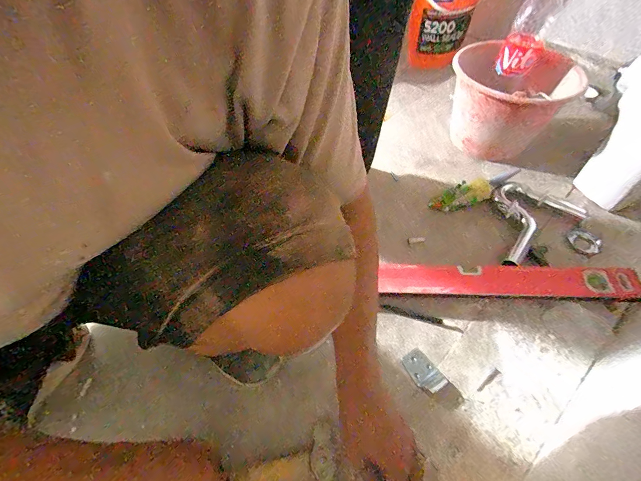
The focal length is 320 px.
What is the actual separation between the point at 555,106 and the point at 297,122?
25.78 inches

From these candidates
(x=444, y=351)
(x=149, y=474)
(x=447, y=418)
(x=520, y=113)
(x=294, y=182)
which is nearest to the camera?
(x=294, y=182)

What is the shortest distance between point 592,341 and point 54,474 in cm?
74.0

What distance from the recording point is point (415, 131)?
929 millimetres

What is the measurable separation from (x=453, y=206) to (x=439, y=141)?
0.25 meters

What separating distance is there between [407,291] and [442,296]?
62 mm

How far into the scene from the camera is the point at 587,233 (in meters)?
0.67

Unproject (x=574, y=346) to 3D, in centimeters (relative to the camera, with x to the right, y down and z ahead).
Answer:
(43.0, 18.0, 54.3)

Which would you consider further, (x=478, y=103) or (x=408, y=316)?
(x=478, y=103)

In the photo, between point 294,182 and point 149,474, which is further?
point 149,474

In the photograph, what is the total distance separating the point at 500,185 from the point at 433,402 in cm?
49.1

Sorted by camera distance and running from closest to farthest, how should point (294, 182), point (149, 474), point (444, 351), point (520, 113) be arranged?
1. point (294, 182)
2. point (149, 474)
3. point (444, 351)
4. point (520, 113)

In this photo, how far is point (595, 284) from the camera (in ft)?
1.89

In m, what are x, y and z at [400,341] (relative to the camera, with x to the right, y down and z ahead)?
(0.139, 0.176, 0.557)

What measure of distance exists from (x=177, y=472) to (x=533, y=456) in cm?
48.3

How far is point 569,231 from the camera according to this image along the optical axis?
693 mm

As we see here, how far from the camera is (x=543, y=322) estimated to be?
22.39 inches

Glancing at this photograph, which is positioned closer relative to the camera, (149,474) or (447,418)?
(149,474)

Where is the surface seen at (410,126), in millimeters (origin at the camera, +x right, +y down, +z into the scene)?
(266, -336, 945)

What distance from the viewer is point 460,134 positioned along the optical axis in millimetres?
833

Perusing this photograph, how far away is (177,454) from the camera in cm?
38.1

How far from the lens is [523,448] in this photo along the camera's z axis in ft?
1.52

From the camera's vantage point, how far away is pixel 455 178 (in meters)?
0.79
